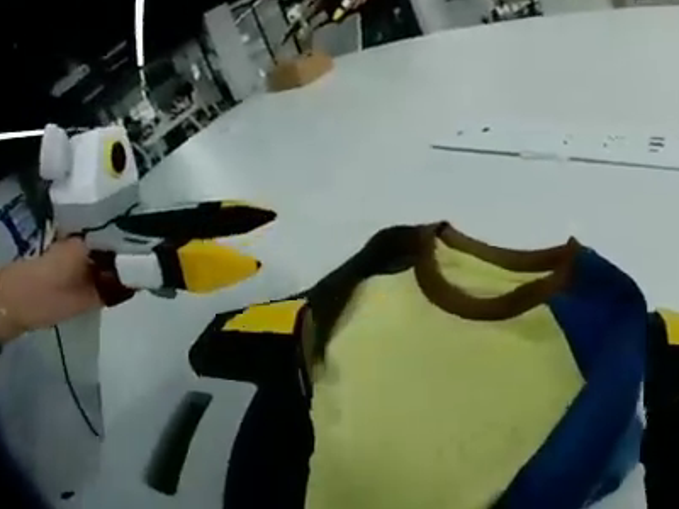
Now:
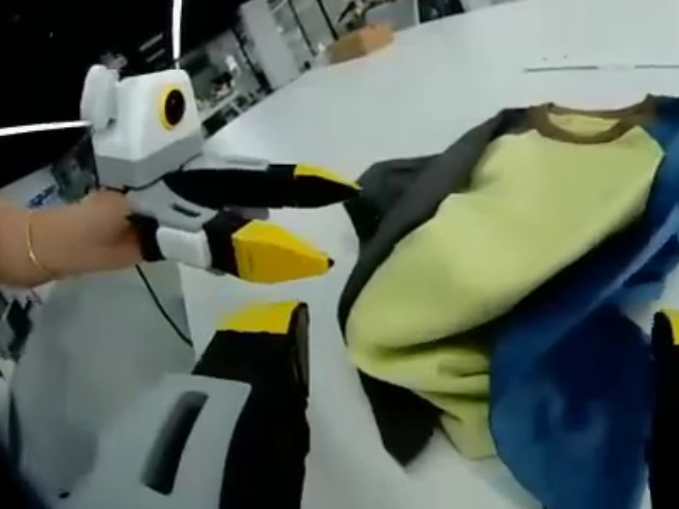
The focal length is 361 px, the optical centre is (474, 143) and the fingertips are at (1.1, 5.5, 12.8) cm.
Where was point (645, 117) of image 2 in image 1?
[559, 280]
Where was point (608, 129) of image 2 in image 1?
[506, 294]
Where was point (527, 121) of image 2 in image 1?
[413, 246]
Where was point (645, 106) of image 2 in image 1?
[564, 254]
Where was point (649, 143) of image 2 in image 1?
[558, 342]
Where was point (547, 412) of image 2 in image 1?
out of view
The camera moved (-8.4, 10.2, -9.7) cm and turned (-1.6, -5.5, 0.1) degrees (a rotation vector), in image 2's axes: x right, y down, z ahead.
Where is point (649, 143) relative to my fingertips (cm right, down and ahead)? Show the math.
In image 1: (558, 342)
Lens distortion: too large to triangulate
Estimated depth ~ 24.9 cm
Right of the camera ~ 13.1 cm
Down from the camera ~ 0.0 cm
Offset = (right, down, depth) - fingertips = (13.1, 0.0, 24.9) - (1.1, 5.5, 12.8) = (12.0, -5.5, 12.1) cm
Between the fingers? no
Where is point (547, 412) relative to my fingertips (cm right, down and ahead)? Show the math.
In image 1: out of view, so can't triangulate
Estimated depth ~ 11.4 cm
Right of the camera ~ 3.0 cm
Down from the camera ~ 10.9 cm
Offset = (right, down, depth) - fingertips = (3.0, 10.9, 11.4) - (1.1, 5.5, 12.8) = (1.9, 5.4, -1.4) cm
Between the fingers? no
